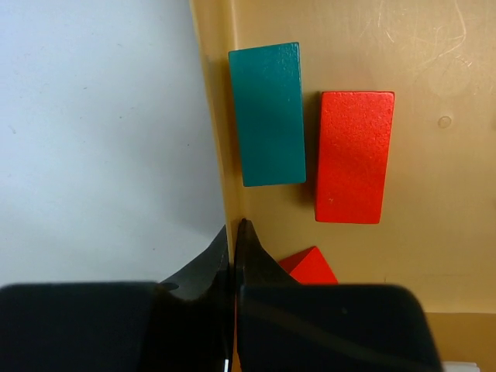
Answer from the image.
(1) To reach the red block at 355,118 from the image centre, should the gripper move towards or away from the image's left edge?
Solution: away from
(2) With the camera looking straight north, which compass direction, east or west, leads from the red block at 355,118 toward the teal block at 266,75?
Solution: west
